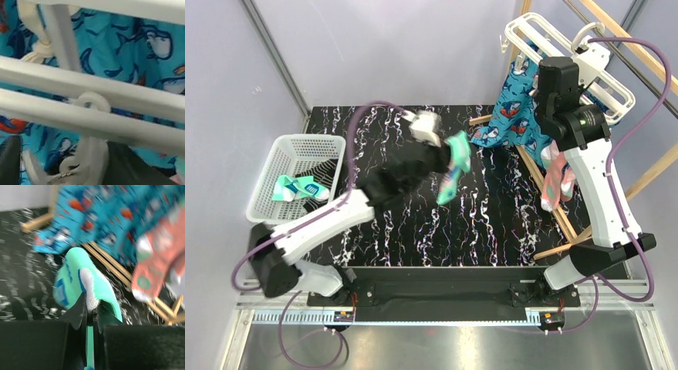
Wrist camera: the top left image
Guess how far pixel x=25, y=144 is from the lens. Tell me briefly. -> I'd estimate 44.7 centimetres.
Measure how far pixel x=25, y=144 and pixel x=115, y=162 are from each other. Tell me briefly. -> About 34.2 centimetres apart.
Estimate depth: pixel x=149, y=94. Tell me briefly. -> Pixel x=149, y=94 sits about 12.7 centimetres away.
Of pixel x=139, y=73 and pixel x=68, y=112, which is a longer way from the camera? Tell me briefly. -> It would be pixel x=139, y=73.
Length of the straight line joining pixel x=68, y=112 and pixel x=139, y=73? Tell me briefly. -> The distance is about 21.9 centimetres.
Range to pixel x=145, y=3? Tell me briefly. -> Looks like 12.2 centimetres.
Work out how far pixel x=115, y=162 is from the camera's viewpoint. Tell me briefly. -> The camera is 11.9 centimetres from pixel x=115, y=162.
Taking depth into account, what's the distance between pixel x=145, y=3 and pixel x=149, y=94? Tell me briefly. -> It's about 3.0 centimetres.
